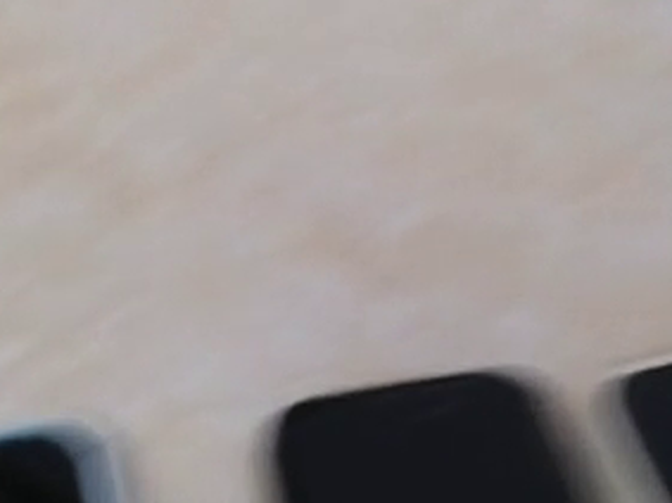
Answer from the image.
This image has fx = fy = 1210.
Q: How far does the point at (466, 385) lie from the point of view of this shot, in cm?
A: ~31.1 centimeters
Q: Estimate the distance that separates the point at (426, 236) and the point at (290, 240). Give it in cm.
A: ~4.1 centimeters
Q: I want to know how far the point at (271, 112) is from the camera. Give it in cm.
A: ~38.6 centimeters
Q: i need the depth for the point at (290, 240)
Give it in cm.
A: ~35.2 centimeters
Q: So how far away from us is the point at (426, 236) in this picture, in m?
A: ~0.359 meters
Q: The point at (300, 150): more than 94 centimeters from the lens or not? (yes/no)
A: no
